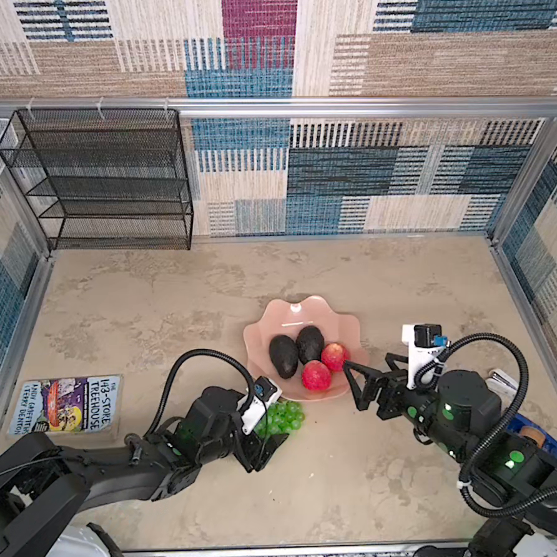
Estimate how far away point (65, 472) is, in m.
0.48
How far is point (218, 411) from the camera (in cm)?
67.8
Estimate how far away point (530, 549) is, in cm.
63.3
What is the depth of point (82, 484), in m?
0.47
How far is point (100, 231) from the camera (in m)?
1.26
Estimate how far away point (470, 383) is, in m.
0.58
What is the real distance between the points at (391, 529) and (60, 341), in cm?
76.0
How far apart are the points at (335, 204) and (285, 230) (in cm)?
14.9
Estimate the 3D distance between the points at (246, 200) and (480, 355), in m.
0.65
